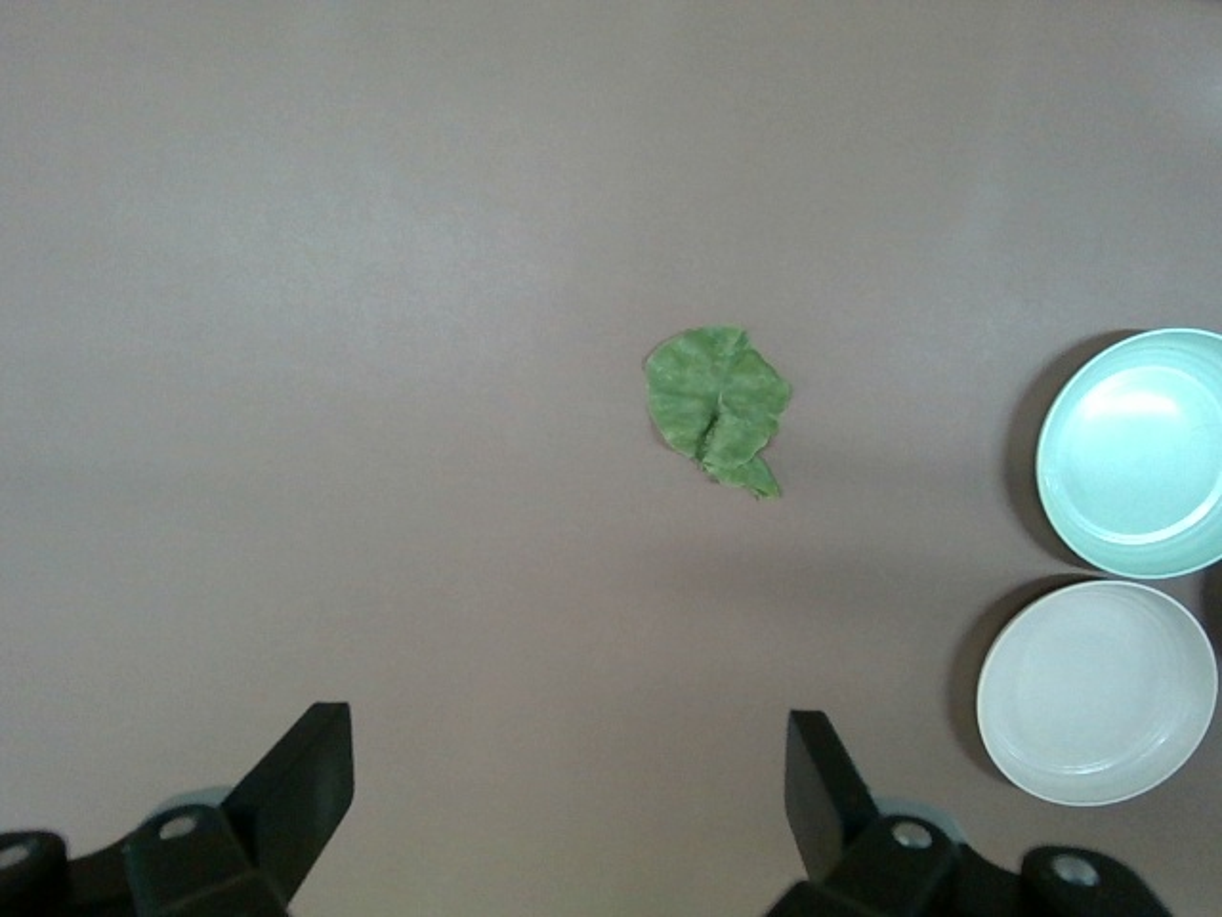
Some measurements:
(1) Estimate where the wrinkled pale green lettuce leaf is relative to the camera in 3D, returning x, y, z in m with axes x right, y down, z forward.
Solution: 0.079, -0.052, 0.577
